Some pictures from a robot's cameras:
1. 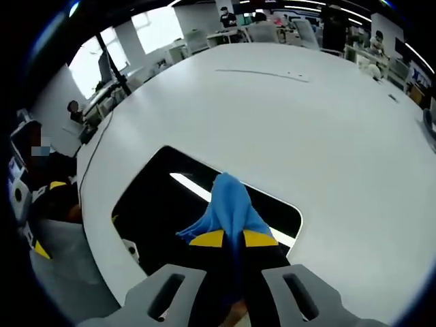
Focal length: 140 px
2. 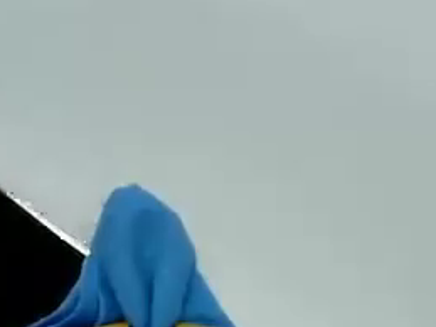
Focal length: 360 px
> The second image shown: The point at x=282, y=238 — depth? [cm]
15.2
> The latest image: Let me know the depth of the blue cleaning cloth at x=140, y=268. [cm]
11.2
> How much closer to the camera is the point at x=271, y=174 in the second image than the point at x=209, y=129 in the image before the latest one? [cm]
5.4
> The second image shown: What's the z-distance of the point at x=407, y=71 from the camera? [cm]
22.1
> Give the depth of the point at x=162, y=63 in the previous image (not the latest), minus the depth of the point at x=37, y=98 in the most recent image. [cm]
329.4
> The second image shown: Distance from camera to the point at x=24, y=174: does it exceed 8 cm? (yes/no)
Yes
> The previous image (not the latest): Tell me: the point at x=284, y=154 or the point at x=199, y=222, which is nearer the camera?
point at x=199, y=222
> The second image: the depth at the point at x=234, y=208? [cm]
15.7
